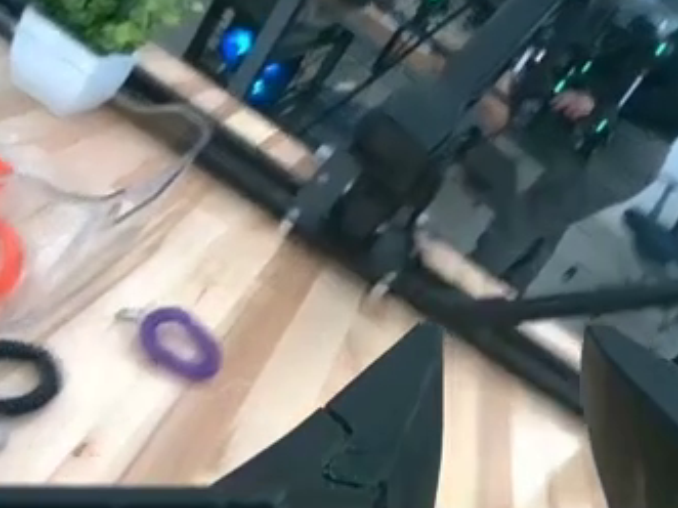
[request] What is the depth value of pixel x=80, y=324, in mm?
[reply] 440
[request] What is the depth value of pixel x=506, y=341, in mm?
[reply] 683
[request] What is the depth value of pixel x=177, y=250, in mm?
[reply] 549
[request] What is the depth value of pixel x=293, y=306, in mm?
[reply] 573
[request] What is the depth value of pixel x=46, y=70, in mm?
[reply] 590
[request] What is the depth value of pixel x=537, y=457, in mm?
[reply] 585
